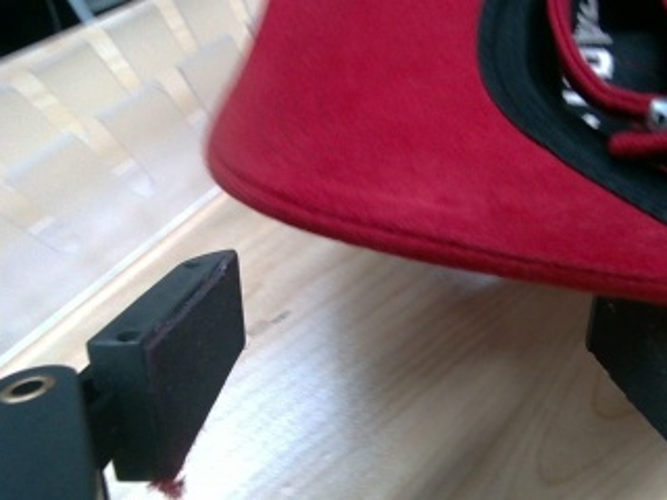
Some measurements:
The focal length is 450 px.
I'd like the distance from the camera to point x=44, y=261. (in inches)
7.6 in
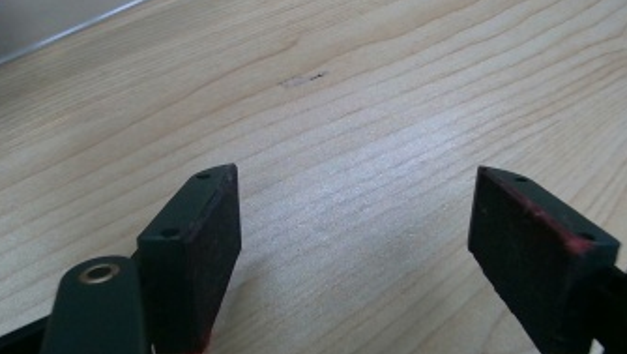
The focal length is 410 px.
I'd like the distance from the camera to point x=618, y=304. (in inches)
2.4 in
